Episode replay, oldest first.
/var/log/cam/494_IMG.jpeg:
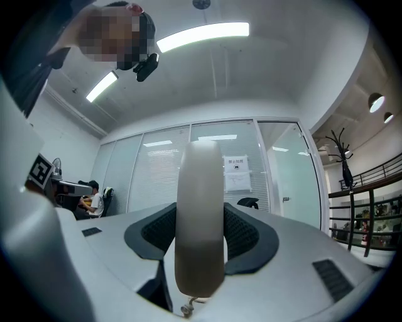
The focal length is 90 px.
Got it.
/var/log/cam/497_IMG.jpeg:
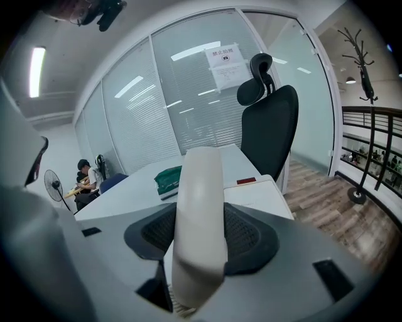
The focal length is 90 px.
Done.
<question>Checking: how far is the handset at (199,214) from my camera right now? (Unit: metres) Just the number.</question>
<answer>0.08</answer>
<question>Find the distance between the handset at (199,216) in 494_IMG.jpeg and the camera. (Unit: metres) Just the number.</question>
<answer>0.08</answer>
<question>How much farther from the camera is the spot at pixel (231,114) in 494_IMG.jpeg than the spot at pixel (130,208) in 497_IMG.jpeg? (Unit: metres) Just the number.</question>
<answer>1.21</answer>
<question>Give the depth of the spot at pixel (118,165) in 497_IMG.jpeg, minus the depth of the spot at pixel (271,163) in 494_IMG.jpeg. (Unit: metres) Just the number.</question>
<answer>0.18</answer>
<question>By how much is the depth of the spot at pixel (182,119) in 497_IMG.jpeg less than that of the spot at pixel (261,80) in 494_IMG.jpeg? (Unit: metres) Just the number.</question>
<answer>0.72</answer>
